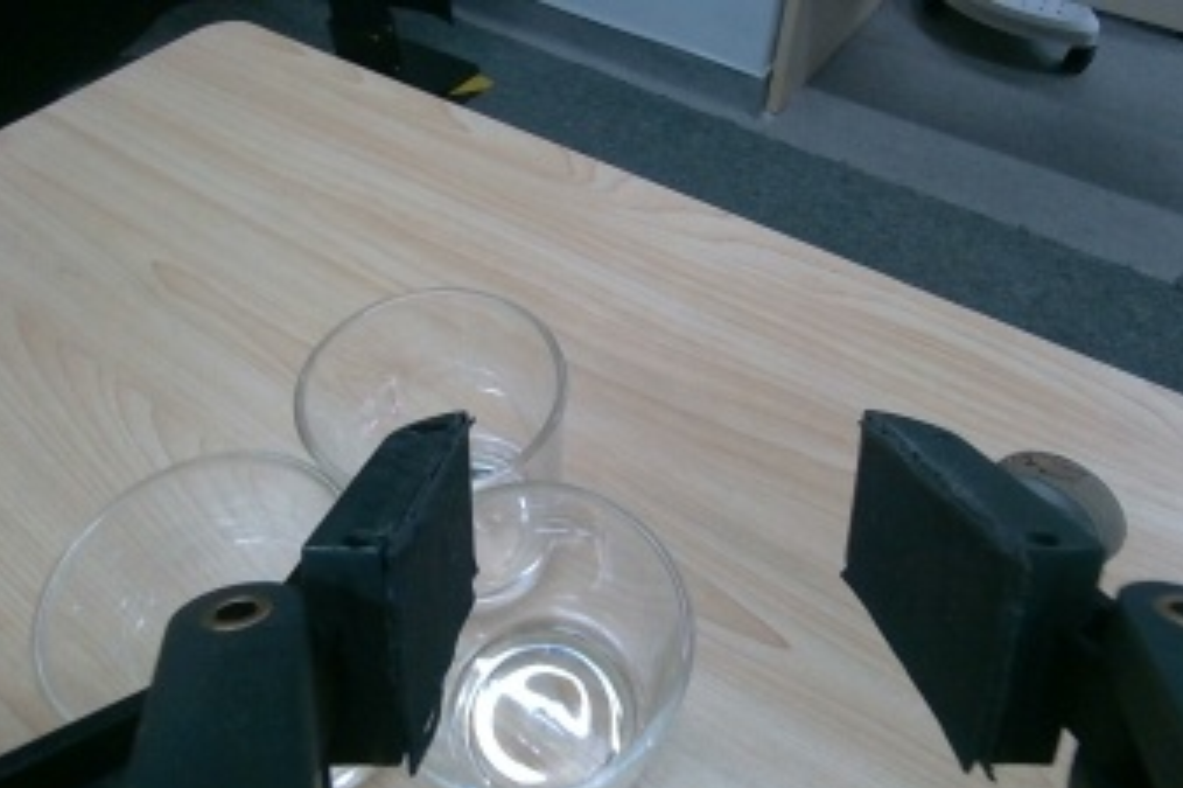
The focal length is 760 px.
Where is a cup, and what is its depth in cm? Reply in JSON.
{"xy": [439, 351], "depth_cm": 22.4}
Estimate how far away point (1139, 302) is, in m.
1.180
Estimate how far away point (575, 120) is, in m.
1.457
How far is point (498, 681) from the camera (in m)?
0.238
